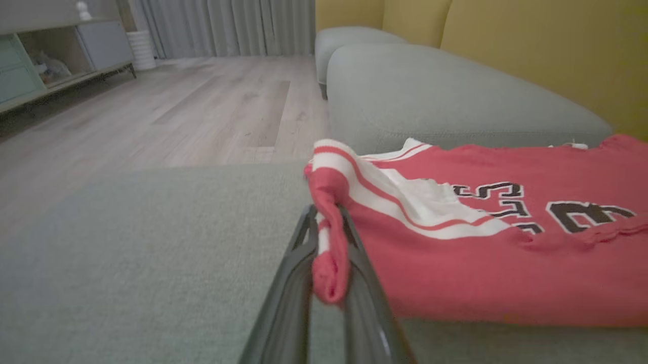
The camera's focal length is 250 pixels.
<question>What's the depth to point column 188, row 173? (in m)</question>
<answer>I'd say 0.291 m.</answer>
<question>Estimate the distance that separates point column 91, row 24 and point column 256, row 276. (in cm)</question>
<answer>Estimated: 260.8 cm.</answer>
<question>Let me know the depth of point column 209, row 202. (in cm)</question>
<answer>23.4 cm from the camera.</answer>
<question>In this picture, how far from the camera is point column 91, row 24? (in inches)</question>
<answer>About 67.0 in from the camera.</answer>
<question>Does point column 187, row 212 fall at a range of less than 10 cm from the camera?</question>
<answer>nope</answer>
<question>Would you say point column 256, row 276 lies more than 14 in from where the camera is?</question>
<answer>nope</answer>
